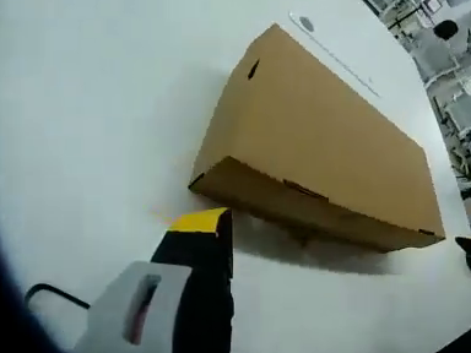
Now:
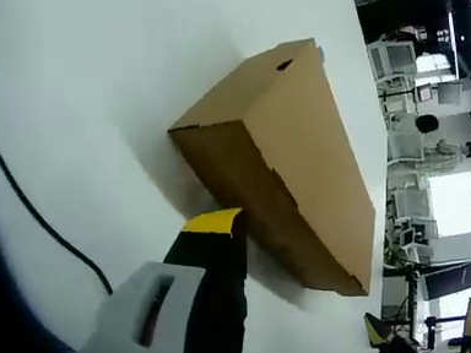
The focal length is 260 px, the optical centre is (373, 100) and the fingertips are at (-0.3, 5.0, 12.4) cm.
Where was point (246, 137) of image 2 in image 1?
[243, 166]
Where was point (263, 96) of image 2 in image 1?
[242, 117]
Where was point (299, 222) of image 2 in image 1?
[341, 210]
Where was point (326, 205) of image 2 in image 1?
[363, 178]
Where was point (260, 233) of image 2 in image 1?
[316, 231]
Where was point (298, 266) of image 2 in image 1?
[368, 241]
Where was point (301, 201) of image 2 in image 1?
[330, 194]
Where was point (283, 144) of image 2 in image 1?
[286, 149]
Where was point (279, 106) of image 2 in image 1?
[264, 115]
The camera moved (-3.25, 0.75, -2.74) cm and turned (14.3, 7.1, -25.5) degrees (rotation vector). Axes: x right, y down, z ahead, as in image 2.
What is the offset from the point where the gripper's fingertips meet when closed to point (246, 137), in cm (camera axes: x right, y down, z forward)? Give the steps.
Match in image 1: (243, 166)
Lens distortion: too large to triangulate
Depth ≈ 14.4 cm
Right of the camera ≈ -7.7 cm
Down from the camera ≈ 2.2 cm
Offset = (right, down, depth) - fingertips = (-7.7, 2.2, 14.4) - (-0.3, 5.0, 12.4) = (-7.4, -2.8, 2.0) cm
Between the fingers? no
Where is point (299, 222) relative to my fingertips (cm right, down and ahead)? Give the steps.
Match in image 1: (341, 210)
Lens distortion: noticeable, but triangulation still works here
With the camera's turn undone = (341, 210) rotated by (-14.3, -7.1, 25.5) degrees = (232, 263)
Parallax in x = 232 - 299 = -67 px
Pixels from centre = 232 - 373 = -141 px
Depth = (focal length × move right - pixels from centre × move ahead) / parallax = (260 × (-3.25) - (-141) × (-2.74)) / (-67) = (-845 - 386.34) / (-67) = -1231.34 / (-67) = 18.4 cm
Right of the camera ≈ -5.8 cm
Down from the camera ≈ 9.6 cm
Offset = (right, down, depth) - fingertips = (-5.8, 9.6, 18.4) - (-0.3, 5.0, 12.4) = (-5.5, 4.6, 6.0) cm
Between the fingers? no
